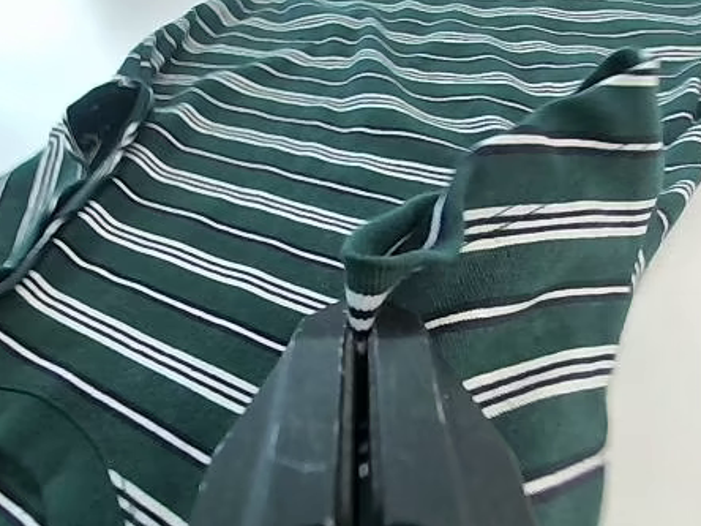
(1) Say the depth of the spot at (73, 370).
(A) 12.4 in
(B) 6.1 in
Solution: (B)
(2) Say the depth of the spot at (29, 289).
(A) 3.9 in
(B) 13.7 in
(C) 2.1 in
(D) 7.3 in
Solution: (D)
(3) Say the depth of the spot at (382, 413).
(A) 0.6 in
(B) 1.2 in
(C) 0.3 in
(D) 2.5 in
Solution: (D)
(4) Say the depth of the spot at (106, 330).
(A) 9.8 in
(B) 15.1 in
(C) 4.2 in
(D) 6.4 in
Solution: (D)
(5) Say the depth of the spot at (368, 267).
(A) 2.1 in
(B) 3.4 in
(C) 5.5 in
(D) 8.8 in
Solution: (B)
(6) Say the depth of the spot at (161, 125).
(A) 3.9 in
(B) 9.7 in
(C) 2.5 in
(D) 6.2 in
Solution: (B)
